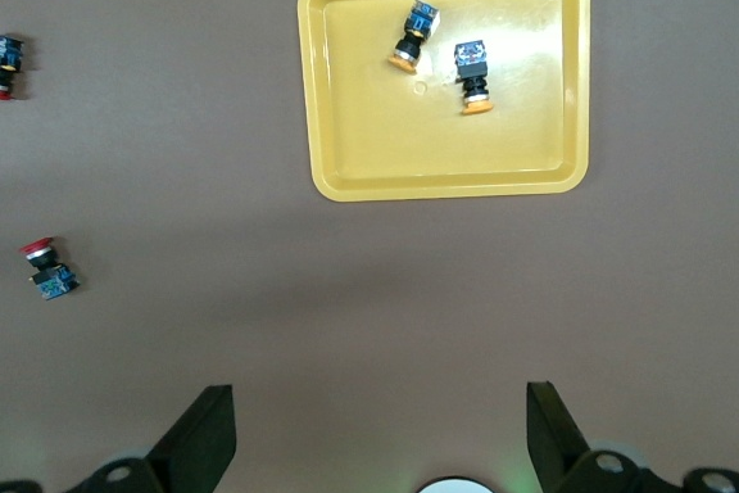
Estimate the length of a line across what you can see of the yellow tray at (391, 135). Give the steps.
Physical span ≈ 33.1 cm
Edges: (305, 86), (588, 74)
Span in pixels = √((588 - 305)² + (86 - 74)²) = 283 px
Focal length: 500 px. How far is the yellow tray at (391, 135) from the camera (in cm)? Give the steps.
Distance from the camera = focal length · physical span / span in pixels = 500 · 33.1 / 283 = 58.5 cm
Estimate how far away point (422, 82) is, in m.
0.605
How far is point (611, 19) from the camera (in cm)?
57.5
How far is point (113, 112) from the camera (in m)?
0.635
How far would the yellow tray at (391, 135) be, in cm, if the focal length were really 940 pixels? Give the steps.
Distance from the camera = focal length · physical span / span in pixels = 940 · 33.1 / 283 = 109.9 cm
